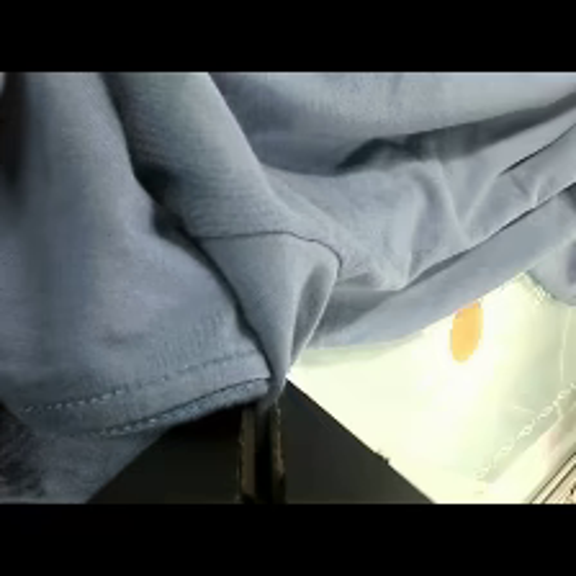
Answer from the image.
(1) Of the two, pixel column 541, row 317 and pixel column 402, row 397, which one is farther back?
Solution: pixel column 541, row 317
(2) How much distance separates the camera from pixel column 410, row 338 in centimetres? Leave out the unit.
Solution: 33
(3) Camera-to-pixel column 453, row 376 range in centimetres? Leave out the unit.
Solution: 37
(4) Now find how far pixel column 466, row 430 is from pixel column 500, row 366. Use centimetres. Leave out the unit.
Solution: 5
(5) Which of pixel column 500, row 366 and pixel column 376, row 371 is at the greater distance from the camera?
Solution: pixel column 500, row 366
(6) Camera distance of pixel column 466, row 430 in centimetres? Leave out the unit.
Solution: 40
